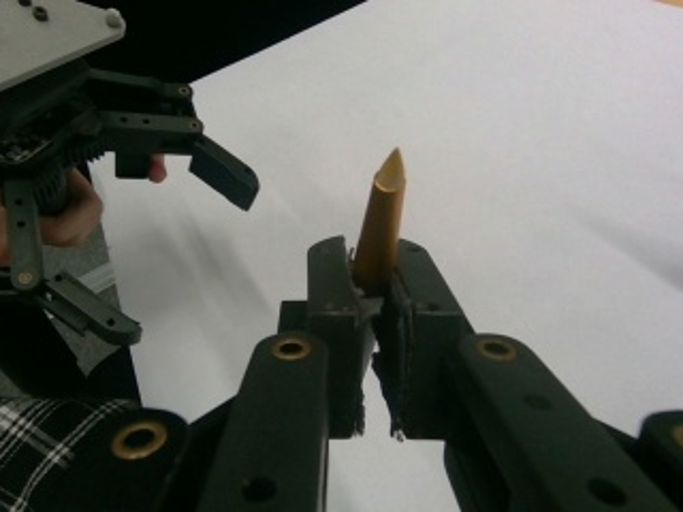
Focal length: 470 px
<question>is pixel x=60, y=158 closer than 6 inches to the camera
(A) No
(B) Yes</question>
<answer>(A) No</answer>
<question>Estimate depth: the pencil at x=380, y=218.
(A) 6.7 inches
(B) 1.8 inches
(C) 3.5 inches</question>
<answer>(C) 3.5 inches</answer>
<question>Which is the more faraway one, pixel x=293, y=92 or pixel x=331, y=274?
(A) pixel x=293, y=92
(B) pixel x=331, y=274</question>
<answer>(A) pixel x=293, y=92</answer>
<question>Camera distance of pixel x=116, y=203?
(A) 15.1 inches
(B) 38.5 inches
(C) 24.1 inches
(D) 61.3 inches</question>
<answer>(A) 15.1 inches</answer>
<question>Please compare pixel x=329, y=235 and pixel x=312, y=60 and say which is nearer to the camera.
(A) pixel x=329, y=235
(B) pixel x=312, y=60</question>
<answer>(A) pixel x=329, y=235</answer>
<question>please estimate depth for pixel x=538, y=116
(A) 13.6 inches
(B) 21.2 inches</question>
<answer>(A) 13.6 inches</answer>
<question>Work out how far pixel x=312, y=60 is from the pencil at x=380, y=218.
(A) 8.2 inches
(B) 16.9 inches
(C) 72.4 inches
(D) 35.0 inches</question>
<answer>(B) 16.9 inches</answer>
